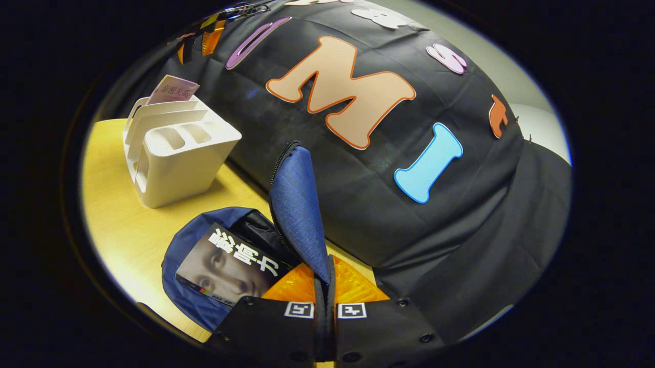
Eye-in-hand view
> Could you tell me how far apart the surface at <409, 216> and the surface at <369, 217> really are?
Somewhere around 5.5 inches.
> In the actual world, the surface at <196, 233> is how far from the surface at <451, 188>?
Just about 26.8 inches.
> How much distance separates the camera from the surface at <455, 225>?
Depth: 19.7 inches.
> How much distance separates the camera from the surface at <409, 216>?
The depth is 19.7 inches.
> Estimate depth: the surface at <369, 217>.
Its depth is about 20.3 inches.
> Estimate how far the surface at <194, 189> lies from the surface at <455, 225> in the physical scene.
Estimated: 34.0 inches.
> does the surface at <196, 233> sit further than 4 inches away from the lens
yep
